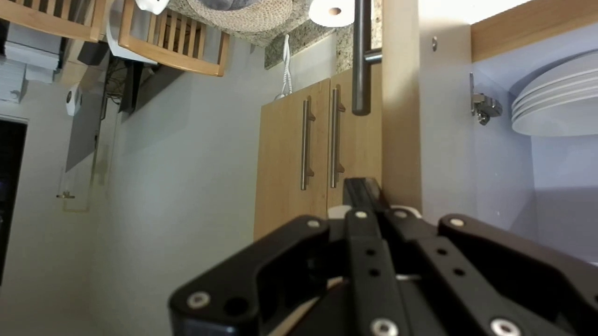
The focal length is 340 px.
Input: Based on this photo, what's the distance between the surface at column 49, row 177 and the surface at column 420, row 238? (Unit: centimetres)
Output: Just about 482.7 cm.
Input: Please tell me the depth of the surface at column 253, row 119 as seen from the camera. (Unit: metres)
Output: Roughly 1.648 m.
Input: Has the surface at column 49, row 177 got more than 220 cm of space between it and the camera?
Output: yes
